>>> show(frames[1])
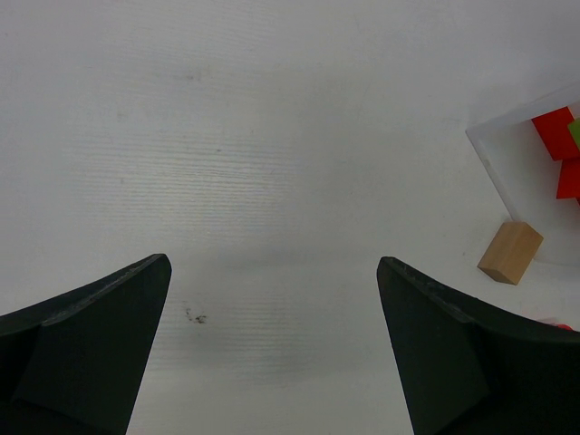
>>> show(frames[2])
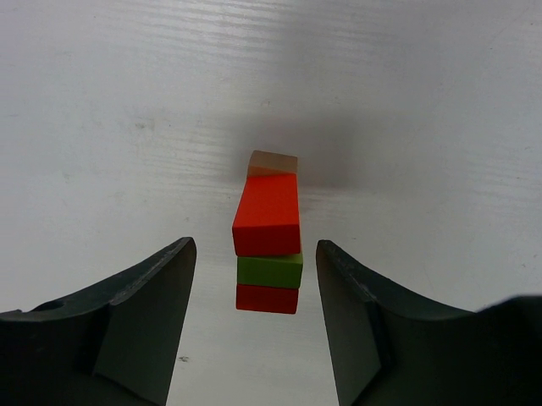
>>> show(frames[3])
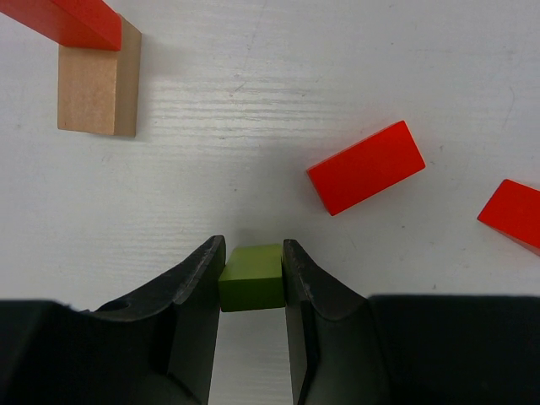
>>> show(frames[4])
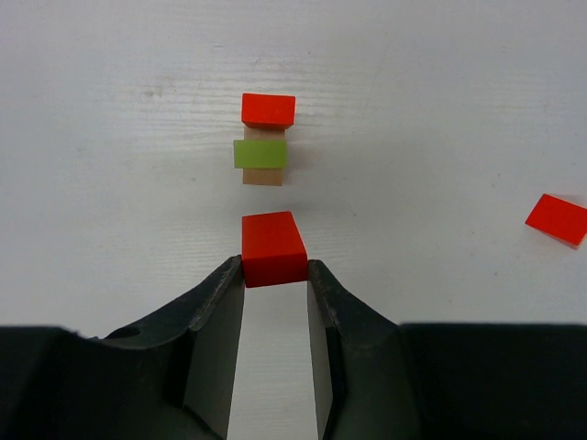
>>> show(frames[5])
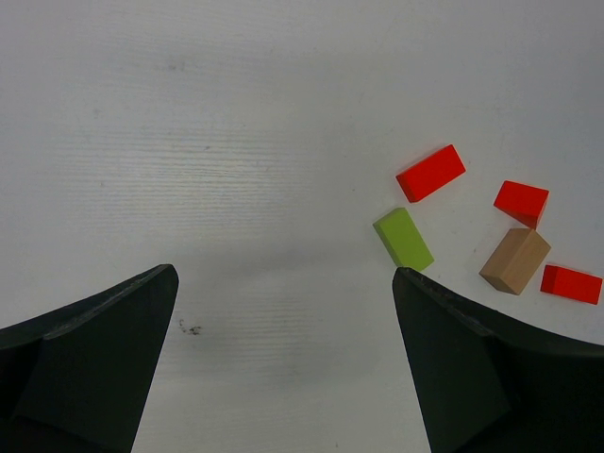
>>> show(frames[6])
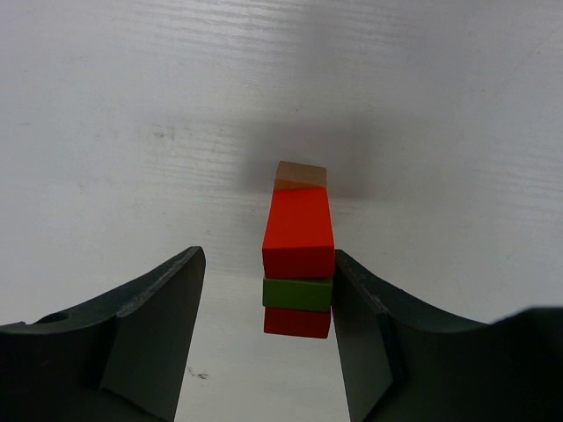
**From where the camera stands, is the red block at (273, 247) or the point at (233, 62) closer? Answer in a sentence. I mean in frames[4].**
Pretty sure it's the red block at (273, 247).

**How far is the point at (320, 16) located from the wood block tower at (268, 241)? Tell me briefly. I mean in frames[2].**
~106 mm

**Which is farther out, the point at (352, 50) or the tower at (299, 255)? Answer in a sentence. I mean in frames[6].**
The point at (352, 50) is further.

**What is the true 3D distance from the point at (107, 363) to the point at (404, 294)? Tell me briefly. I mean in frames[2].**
Approximately 72 mm.

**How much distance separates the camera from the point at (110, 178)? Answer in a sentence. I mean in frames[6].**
It's 190 mm away.

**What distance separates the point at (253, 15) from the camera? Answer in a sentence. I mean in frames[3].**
It's roughly 154 mm from the lens.

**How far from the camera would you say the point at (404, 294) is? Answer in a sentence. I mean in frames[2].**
Its depth is about 83 mm.

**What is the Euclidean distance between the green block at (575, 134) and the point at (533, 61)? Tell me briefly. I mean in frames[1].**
Around 82 mm, point to point.

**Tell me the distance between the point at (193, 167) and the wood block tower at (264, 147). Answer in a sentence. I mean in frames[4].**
My estimate is 90 mm.

